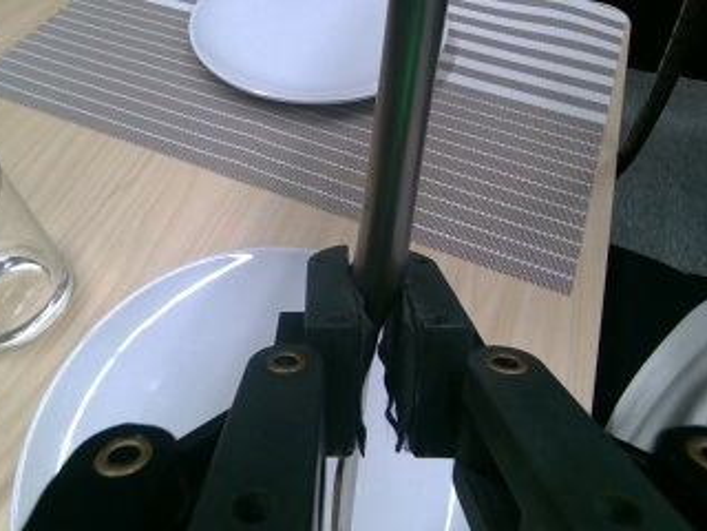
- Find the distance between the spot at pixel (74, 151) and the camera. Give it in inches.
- The spot at pixel (74, 151) sits about 12.4 in away.
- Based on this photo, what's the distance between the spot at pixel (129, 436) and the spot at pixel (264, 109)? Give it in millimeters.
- roughly 316 mm
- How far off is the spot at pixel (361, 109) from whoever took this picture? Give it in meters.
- Looks like 0.348 m.
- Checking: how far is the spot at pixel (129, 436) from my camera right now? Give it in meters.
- I'd say 0.060 m.
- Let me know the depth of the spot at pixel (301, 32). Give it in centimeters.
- The depth is 38.5 cm.
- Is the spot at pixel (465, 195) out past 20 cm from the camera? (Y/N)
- Y
